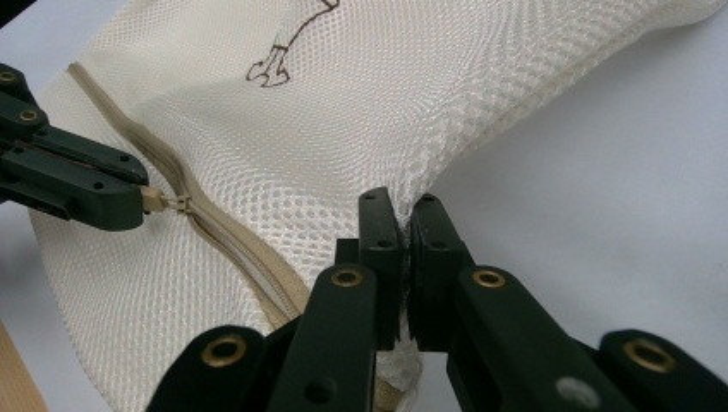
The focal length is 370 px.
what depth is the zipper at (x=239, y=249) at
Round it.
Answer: 0.14 metres
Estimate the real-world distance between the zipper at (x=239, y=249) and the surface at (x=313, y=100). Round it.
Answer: 0.12 metres
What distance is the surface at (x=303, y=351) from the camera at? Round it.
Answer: 0.06 metres
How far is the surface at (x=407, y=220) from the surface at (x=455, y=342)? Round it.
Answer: 0.04 metres
